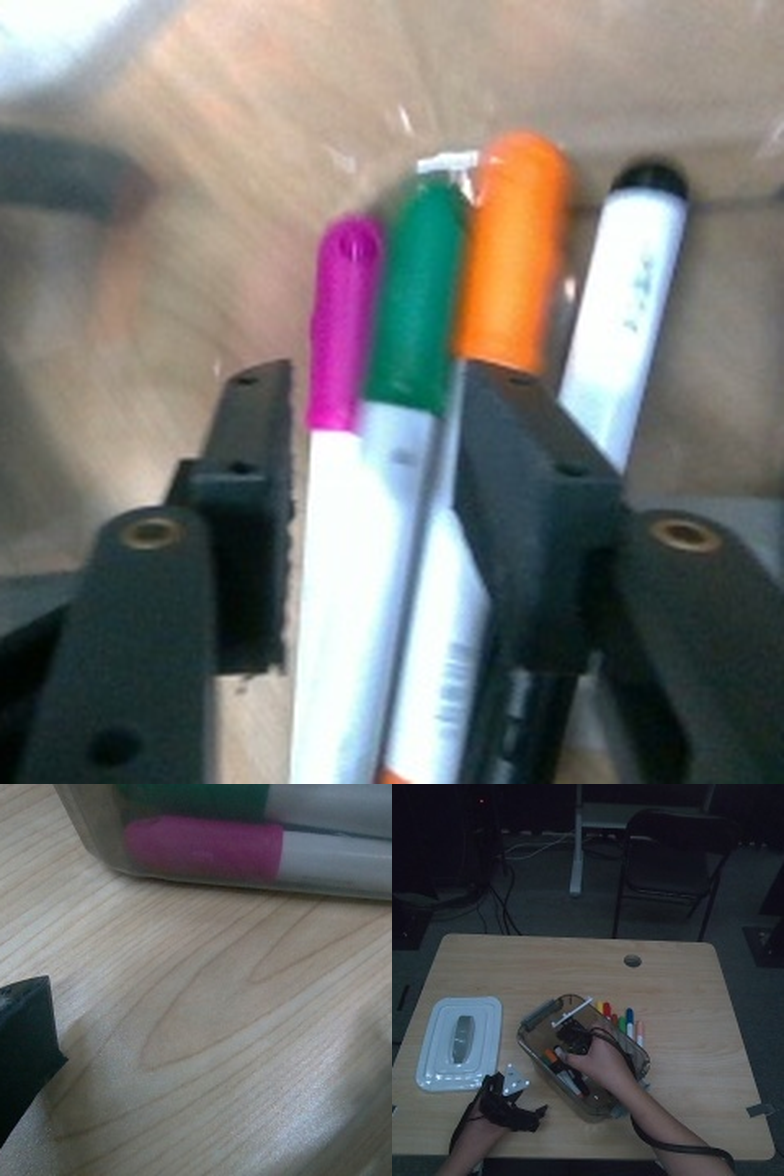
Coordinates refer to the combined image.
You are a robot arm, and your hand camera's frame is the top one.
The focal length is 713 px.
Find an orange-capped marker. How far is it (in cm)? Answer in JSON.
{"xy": [514, 243], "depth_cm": 14.3}
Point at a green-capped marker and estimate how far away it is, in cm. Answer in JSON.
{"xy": [416, 312], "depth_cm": 14.4}
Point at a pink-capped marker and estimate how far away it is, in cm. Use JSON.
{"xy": [347, 312], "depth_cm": 15.0}
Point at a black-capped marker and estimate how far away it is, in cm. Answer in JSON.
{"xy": [635, 275], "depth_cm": 13.7}
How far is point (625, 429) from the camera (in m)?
0.135
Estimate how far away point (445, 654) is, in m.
0.138
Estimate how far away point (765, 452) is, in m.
0.139
